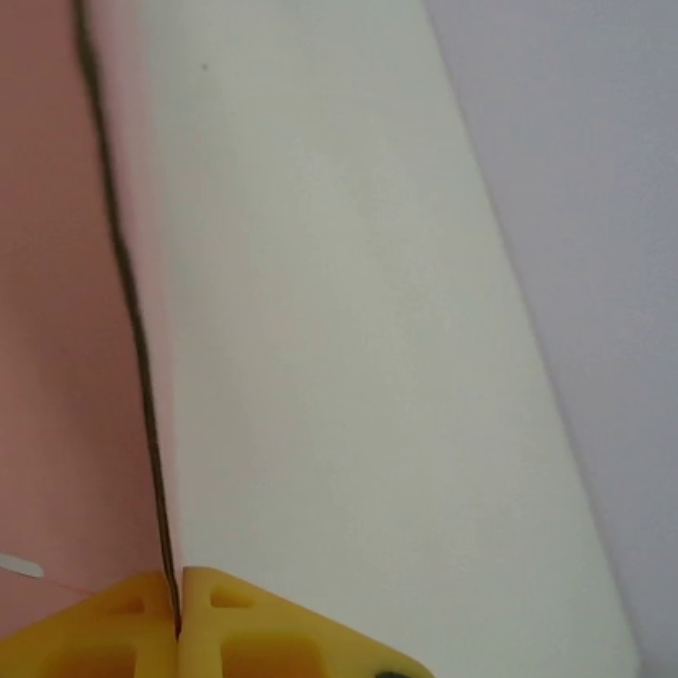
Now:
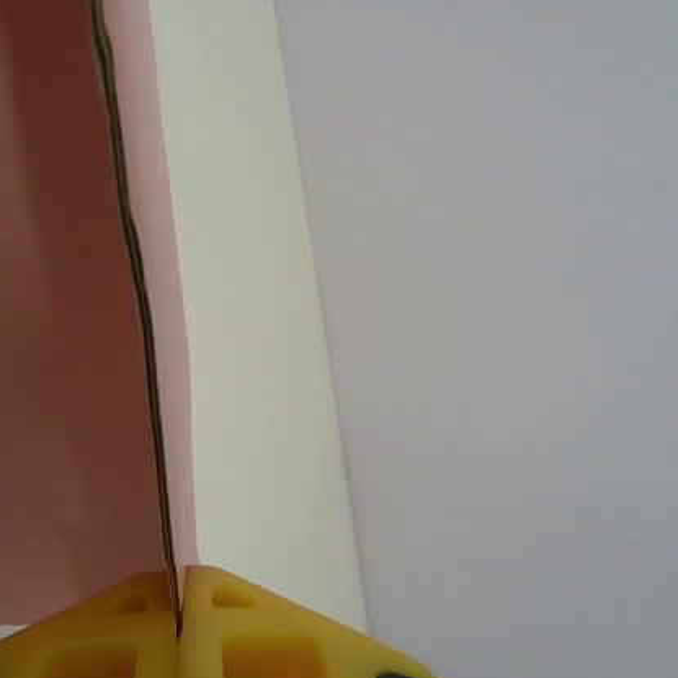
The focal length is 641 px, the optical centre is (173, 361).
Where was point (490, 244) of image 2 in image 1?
out of view
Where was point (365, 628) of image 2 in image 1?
[610, 600]
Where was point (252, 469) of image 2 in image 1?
[397, 400]
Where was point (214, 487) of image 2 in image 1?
[337, 416]
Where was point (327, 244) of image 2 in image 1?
[492, 142]
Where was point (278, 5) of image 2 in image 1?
out of view
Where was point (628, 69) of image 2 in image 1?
out of view
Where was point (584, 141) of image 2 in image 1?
out of view
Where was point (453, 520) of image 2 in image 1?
out of view
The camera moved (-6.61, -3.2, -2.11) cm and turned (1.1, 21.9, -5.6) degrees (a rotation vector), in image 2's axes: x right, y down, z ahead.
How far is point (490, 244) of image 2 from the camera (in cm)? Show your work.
Match in image 1: out of view, so can't triangulate
Depth by eye: about 41.8 cm
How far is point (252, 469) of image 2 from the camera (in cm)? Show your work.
Match in image 1: (397, 400)
Lens distortion: small
With the camera's turn undone = (397, 400) rotated by (-1.1, -21.9, 5.6) degrees = (139, 419)
Shift in x = 139 - 252 = -113 px
Pixels from centre = 139 - 173 = -34 px
Depth = (focal length * move right - pixels from centre * move ahead) / shift = (641 * (-6.61) - (-34) * (-2.11)) / (-113) = (-4237.01 - 71.74) / (-113) = -4308.75 / (-113) = 38.1 cm
